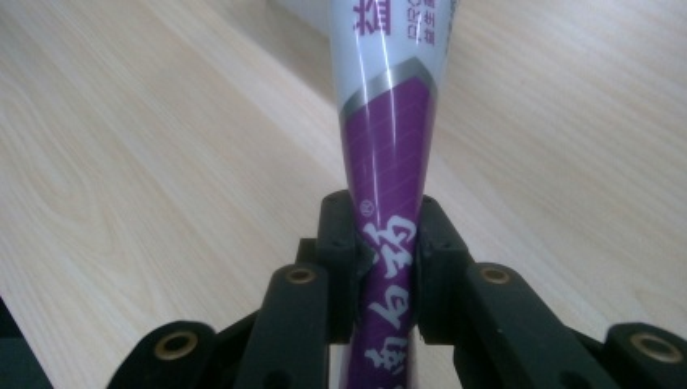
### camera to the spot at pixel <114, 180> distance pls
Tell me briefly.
0.233 meters, roughly.

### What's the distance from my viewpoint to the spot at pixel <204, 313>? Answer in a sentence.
I'd estimate 0.200 meters.

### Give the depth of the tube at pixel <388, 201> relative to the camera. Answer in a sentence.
It's about 0.076 meters away.

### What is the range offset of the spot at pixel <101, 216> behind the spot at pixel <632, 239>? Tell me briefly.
0.039 meters.

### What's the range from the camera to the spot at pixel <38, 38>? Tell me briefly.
Looks like 0.282 meters.

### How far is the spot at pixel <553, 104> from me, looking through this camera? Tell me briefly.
Close to 0.216 meters.

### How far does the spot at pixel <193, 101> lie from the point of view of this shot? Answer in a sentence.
It's about 0.246 meters away.

